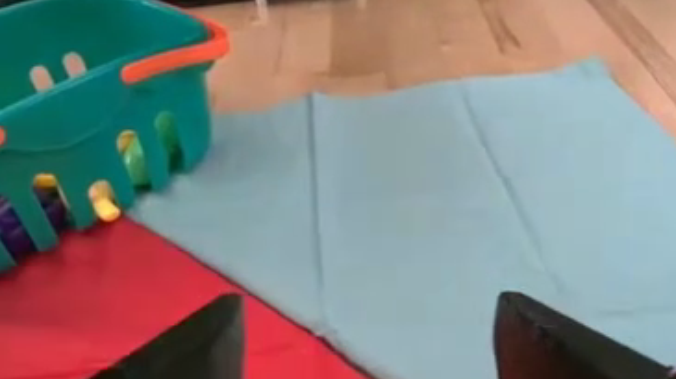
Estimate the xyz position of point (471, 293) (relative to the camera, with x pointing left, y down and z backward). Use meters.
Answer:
(-0.063, 0.049, -0.285)

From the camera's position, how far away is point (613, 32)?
0.498 metres

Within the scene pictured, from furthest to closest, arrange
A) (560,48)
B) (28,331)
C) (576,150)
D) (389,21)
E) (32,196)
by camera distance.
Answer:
(389,21)
(560,48)
(576,150)
(32,196)
(28,331)

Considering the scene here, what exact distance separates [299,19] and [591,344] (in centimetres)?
55.1

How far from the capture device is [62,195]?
330mm

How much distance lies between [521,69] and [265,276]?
272 millimetres

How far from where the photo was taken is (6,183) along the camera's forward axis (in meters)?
0.302

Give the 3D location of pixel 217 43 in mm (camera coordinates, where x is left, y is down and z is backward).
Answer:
(71, -85, -352)

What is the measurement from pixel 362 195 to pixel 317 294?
0.085 metres

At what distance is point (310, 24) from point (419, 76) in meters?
0.158

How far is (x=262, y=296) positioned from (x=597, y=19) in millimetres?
393

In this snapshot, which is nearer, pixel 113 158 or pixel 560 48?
pixel 113 158

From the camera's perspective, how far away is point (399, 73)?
48.3 cm

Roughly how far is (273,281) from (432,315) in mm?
82

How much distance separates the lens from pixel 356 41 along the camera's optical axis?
540 mm

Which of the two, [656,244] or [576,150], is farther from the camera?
[576,150]

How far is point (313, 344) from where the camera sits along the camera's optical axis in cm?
26.6

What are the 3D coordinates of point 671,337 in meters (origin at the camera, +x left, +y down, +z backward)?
(-0.139, 0.062, -0.252)

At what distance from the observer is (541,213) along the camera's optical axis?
1.077ft

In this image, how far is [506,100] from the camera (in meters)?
0.424

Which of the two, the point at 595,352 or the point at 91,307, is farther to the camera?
the point at 91,307

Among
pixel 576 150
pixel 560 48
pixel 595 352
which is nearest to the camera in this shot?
pixel 595 352

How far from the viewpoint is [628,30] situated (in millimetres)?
498
